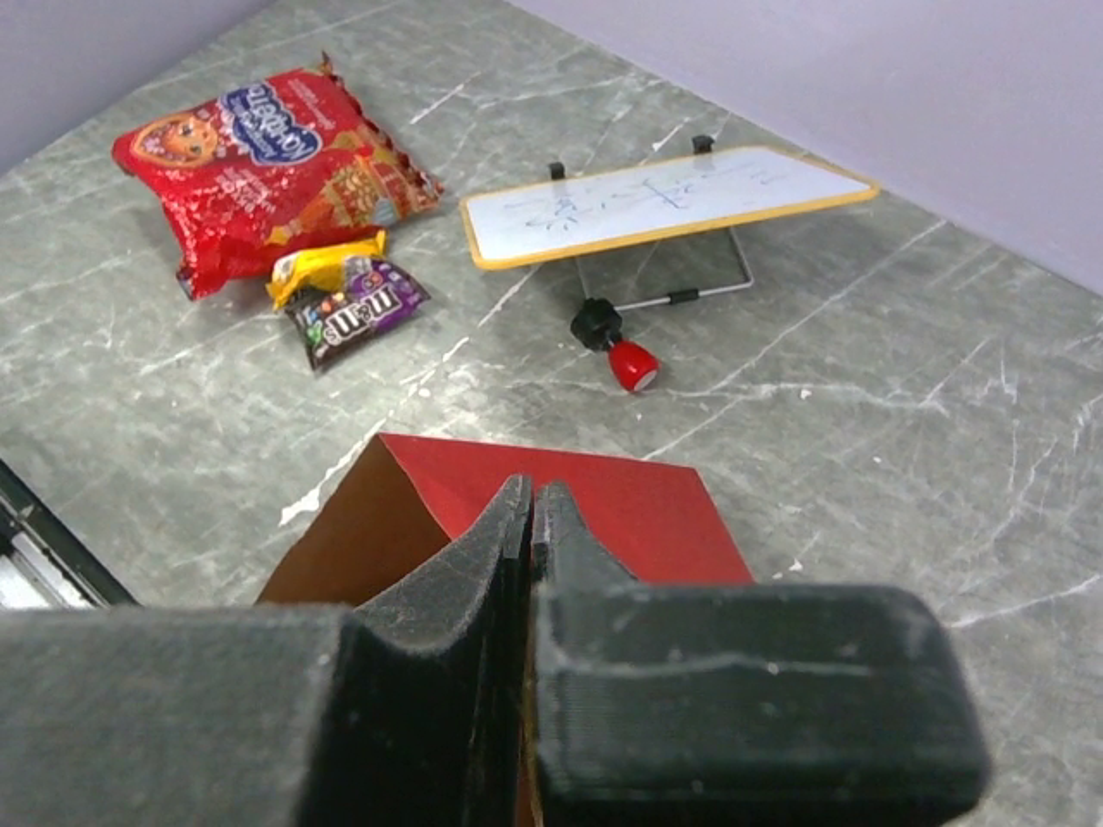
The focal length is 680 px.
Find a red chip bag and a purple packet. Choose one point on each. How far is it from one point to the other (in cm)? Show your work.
Red chip bag: at (278, 167), depth: about 58.5 cm
Purple packet: at (381, 297), depth: about 57.5 cm
Gap across the image: about 14.8 cm
Depth gap = 58.5 - 57.5 = 1.0 cm
Distance = sqrt(gap across the image^2 + depth gap^2) = sqrt(14.8^2 + 1.0^2) = 14.8 cm
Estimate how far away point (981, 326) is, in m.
0.59
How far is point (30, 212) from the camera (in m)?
0.65
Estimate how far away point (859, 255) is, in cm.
62.8
